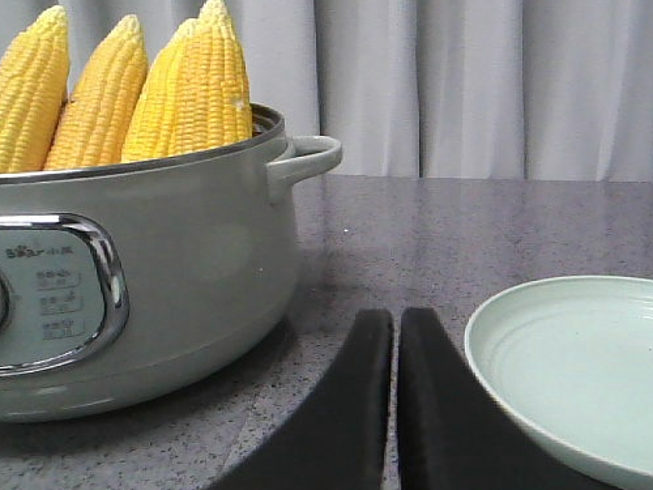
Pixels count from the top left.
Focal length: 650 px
Query: Please find the distance between the corn @ 22,98 and the gripper's fingertips. I need it in mm.
Result: About 393 mm.
